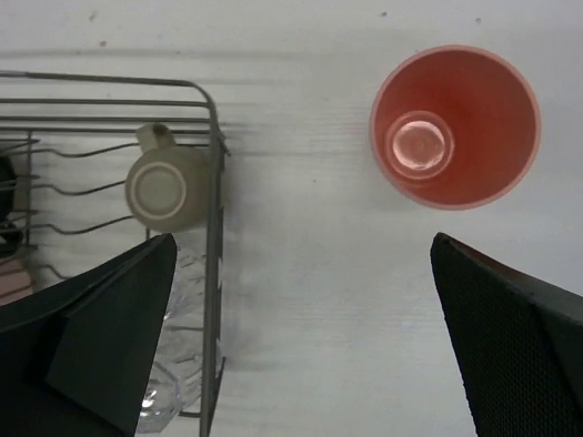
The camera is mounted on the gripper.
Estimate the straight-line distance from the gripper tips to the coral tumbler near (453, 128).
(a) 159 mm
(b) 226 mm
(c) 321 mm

b

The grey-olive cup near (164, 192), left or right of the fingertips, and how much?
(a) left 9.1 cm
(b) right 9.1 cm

a

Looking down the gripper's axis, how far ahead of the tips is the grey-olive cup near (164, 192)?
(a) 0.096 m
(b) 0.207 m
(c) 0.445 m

a

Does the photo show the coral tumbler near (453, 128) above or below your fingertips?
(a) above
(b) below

a

